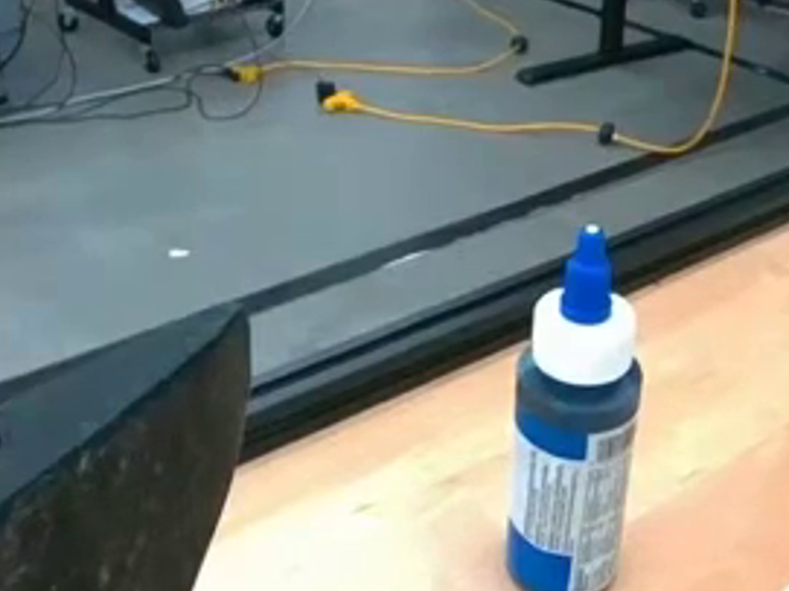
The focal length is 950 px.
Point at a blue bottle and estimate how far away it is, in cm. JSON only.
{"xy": [572, 426], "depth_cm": 24.8}
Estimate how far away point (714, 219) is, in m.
0.477
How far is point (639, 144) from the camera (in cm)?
253.4
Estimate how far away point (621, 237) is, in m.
0.453
